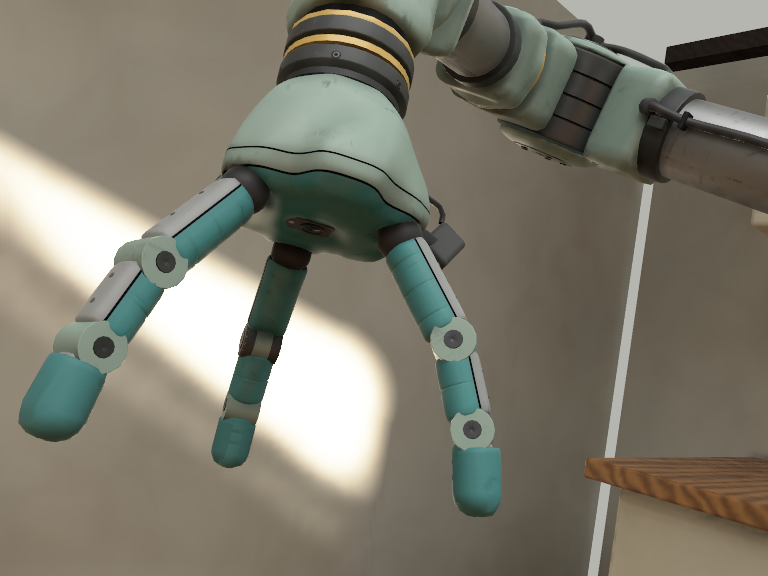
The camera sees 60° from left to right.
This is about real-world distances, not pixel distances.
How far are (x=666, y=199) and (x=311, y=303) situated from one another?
2.031 metres

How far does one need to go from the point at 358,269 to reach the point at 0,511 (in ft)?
3.893

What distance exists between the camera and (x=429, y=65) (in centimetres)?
236.4

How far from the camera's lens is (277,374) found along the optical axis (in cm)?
199.9

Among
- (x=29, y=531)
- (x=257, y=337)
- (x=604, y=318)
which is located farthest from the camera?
(x=604, y=318)

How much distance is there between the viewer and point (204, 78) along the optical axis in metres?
1.776

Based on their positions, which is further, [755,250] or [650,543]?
[755,250]

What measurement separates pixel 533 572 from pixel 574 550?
0.354 meters

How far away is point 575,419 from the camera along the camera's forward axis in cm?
321.3

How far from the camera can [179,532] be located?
5.939 feet

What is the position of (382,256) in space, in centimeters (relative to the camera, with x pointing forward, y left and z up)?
(30.5, 0.1, 1.4)

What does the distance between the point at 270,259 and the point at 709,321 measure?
3.083 metres

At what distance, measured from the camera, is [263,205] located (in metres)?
0.255

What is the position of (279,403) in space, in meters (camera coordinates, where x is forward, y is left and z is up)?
(2.011, 0.315, -0.349)

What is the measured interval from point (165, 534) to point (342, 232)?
1745mm

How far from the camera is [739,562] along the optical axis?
1599mm

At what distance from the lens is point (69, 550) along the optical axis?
161.2 cm

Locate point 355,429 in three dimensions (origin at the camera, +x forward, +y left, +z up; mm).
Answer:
(2231, 95, -474)

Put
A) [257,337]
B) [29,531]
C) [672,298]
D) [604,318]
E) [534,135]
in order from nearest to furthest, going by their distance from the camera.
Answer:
[257,337] → [534,135] → [29,531] → [672,298] → [604,318]

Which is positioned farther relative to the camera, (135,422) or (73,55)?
(135,422)

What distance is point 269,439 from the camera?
1994mm

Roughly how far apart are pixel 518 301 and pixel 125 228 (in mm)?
1698

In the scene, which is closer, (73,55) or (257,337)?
(257,337)
